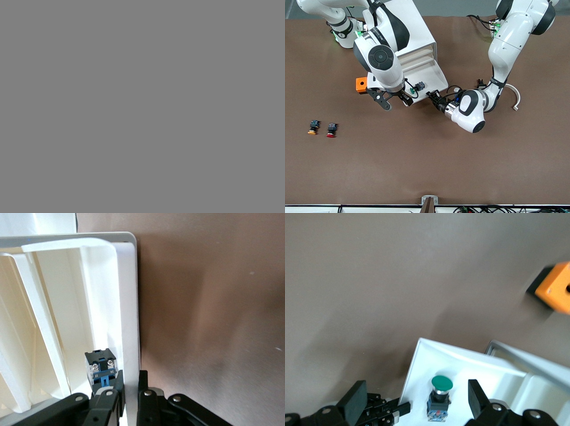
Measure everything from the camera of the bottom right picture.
What's the move from fingertips to the orange box @ (554,288), per gripper axis?
261 mm to the right, then 101 mm up, then 183 mm forward.
